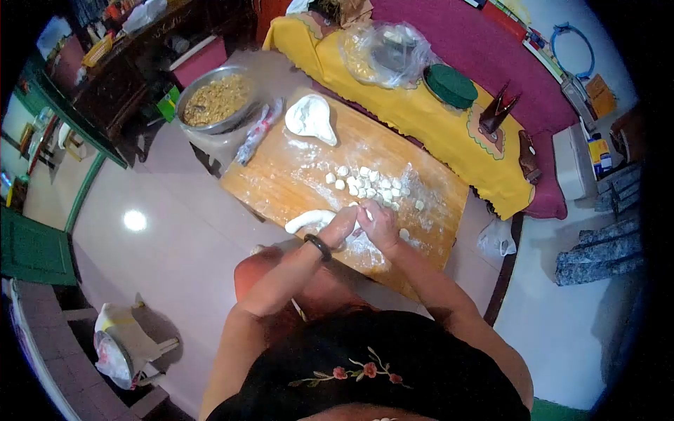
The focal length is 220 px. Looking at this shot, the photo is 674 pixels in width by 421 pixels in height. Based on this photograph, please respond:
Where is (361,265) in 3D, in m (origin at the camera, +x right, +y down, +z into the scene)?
(0.096, 0.144, 0.545)

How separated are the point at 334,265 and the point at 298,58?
94.7 centimetres

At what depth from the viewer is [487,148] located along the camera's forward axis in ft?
2.540

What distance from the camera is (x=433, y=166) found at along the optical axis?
624mm

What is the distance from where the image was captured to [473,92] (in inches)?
28.44

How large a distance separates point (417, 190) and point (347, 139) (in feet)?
0.851

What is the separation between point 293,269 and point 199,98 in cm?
60.0

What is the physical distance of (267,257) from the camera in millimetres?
567

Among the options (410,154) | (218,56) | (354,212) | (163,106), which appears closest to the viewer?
(354,212)

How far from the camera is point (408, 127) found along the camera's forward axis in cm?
93.2

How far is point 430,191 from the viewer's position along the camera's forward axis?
621mm

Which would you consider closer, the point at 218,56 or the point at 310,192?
the point at 310,192

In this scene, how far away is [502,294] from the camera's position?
0.932 metres

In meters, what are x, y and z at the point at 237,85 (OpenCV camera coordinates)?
(-0.286, -0.407, 0.585)

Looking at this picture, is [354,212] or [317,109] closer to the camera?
[354,212]

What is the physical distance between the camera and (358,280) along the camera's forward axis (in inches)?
19.85

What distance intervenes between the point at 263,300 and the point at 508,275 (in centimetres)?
144.5

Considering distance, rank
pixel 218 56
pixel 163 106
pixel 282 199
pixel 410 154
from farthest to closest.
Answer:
pixel 218 56, pixel 163 106, pixel 410 154, pixel 282 199

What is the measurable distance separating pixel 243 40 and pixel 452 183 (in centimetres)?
163.5

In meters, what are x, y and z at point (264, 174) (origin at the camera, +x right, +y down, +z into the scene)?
(-0.168, -0.098, 0.586)

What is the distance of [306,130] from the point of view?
23.14 inches

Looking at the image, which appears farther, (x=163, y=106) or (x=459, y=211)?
(x=163, y=106)

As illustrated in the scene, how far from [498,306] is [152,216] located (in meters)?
2.164
